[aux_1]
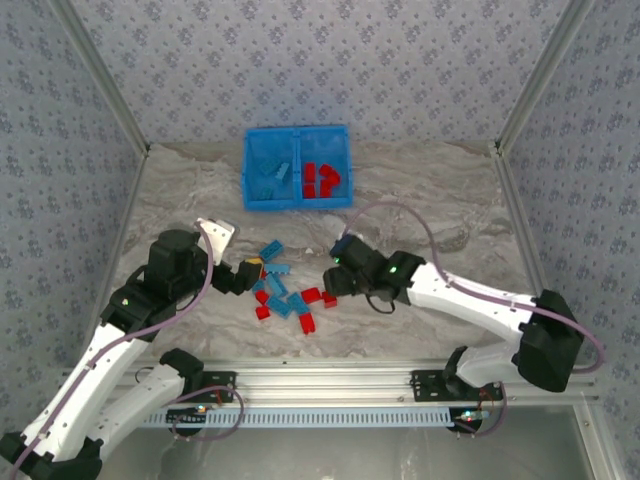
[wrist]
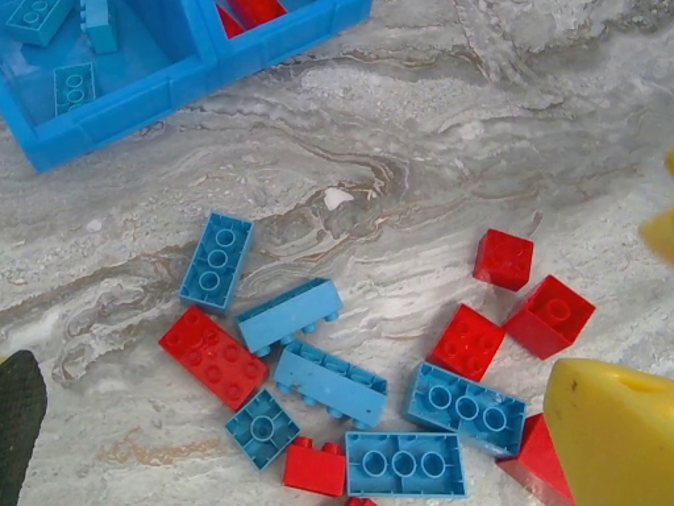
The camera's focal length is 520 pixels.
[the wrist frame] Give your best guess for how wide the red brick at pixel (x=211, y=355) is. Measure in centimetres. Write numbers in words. three centimetres
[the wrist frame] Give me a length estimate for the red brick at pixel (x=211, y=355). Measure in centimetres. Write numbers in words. seven centimetres
